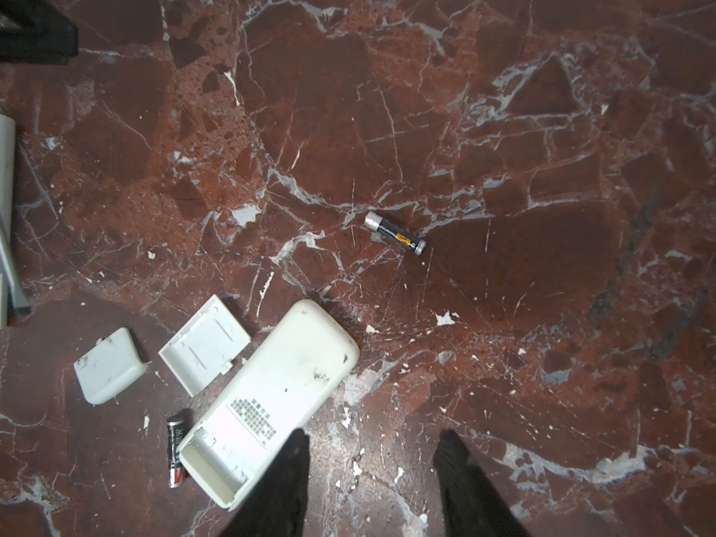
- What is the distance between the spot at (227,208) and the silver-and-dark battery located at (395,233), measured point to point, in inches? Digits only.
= 4.9
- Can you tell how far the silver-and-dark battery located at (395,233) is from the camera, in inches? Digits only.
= 7.8
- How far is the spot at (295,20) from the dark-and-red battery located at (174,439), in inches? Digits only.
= 11.7
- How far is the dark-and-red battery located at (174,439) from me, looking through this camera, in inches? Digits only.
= 8.5
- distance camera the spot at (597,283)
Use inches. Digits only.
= 7.4
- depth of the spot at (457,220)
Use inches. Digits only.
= 8.0
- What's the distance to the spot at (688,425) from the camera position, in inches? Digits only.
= 6.9
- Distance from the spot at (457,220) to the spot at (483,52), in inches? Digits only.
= 4.4
